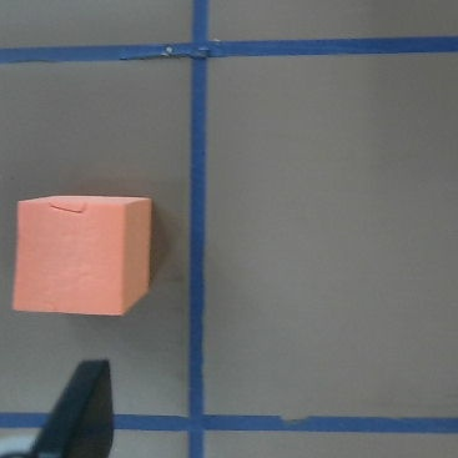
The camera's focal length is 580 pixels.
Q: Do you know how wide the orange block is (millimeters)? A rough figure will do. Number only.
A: 78
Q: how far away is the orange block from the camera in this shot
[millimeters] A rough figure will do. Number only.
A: 312
